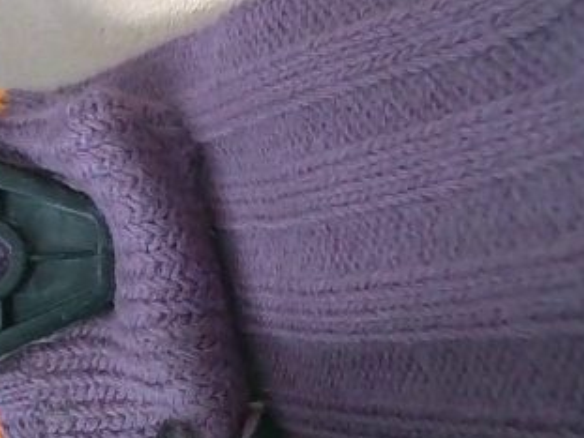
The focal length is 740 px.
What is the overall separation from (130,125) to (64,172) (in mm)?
11

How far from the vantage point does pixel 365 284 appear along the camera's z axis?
83 millimetres

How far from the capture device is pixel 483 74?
7.2 centimetres

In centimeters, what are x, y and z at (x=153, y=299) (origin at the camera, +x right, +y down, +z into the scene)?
(-1.7, 1.0, 8.9)

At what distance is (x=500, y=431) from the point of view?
75mm

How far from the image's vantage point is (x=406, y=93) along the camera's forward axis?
0.077m

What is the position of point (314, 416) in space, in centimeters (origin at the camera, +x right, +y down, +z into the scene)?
(0.2, 2.3, 8.9)

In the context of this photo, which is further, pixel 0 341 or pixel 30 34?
pixel 30 34

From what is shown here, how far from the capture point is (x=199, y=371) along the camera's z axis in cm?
8.7

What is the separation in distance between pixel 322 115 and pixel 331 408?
34mm

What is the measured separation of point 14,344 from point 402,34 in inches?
2.44

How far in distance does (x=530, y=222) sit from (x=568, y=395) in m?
0.016

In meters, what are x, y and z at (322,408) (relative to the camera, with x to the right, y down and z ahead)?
(0.003, 0.022, 0.089)

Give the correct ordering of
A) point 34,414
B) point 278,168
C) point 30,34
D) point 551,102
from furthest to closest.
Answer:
point 30,34 > point 34,414 > point 278,168 > point 551,102

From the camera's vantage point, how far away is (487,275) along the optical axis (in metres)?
0.074

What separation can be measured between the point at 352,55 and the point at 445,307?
2.8 cm

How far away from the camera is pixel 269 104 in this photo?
89 millimetres

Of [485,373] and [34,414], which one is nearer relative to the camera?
[485,373]

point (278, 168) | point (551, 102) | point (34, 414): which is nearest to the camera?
point (551, 102)

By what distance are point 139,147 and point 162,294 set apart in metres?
0.018

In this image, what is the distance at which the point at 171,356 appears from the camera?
0.088 meters

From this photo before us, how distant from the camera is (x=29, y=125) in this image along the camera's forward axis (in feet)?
0.316

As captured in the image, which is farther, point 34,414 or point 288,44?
point 34,414
